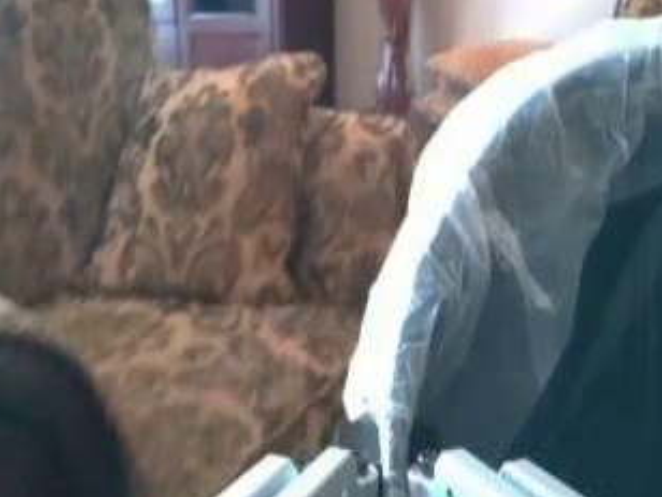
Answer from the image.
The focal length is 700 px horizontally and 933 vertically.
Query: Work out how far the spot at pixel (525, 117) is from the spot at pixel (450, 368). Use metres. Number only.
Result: 0.064
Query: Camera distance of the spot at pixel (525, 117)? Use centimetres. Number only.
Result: 21.5
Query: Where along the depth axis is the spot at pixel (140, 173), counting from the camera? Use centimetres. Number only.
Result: 134.1
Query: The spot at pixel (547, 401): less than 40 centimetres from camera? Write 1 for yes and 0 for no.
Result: 1
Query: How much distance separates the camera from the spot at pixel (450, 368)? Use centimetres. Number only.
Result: 20.4
